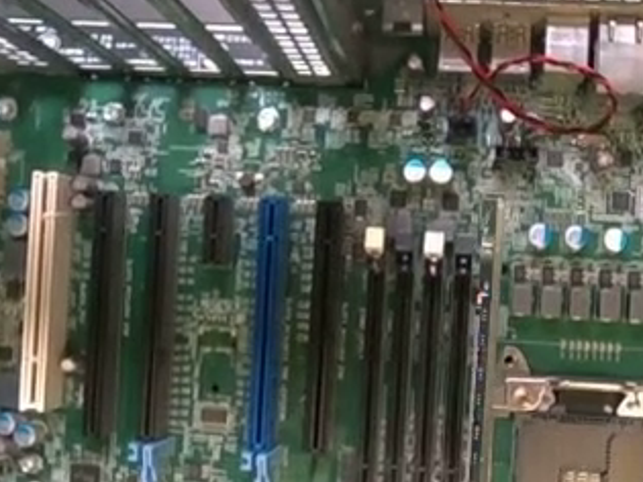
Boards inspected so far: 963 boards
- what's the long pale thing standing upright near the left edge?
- A white expansion slot
- Tell me the distance from the viewpoint to the surface at (627, 52). Report lengths in inches.
- Around 10.1 inches.
- Where along the depth axis is the surface at (303, 421), counting from the camera? Report lengths in inches.
- Around 11.3 inches.
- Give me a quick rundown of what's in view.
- It's a close view of a green circuit board, with a row of long vertical slots in white, black and blue across the left and middle. A metal-framed part sits at the lower right, and a thin twisted red and black wire loops over the connectors at the top right. Slotted metal brackets run along the top left.
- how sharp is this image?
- Soft, a bit blurry
- i need the depth for the motherboard at pixel (205, 411)
Report lengths in inches.
- Around 11.8 inches.
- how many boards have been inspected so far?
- 963 boards
